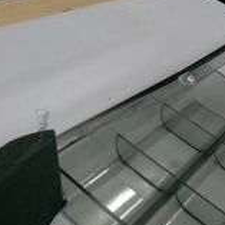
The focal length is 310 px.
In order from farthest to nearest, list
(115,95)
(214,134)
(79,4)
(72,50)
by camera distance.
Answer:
(79,4) → (72,50) → (115,95) → (214,134)

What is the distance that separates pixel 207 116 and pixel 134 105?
0.11 meters

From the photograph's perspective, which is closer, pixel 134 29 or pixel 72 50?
pixel 72 50

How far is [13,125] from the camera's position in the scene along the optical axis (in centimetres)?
27.7

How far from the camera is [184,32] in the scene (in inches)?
17.40

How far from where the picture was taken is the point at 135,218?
0.714ft

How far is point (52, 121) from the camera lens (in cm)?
28.5

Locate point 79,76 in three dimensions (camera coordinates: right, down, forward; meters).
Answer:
(-0.032, -0.037, 0.336)

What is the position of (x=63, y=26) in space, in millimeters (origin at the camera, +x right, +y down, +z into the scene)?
(-57, -105, 407)

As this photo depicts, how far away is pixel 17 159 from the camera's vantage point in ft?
0.24

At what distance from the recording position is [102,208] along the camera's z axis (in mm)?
223

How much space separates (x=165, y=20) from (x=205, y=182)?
288mm

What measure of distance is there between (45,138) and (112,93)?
241 millimetres

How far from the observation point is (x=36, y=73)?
332mm

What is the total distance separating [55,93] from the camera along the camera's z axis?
1.022ft

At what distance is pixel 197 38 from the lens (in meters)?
0.43

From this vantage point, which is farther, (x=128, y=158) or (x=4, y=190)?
(x=128, y=158)

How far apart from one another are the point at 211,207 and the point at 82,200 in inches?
3.80

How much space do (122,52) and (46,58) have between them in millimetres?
85

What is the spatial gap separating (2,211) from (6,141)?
20.5 centimetres

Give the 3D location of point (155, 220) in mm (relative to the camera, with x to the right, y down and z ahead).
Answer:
(30, 76, 218)

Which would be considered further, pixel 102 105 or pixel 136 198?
pixel 102 105

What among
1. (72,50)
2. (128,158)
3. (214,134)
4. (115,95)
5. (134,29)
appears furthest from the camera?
(134,29)
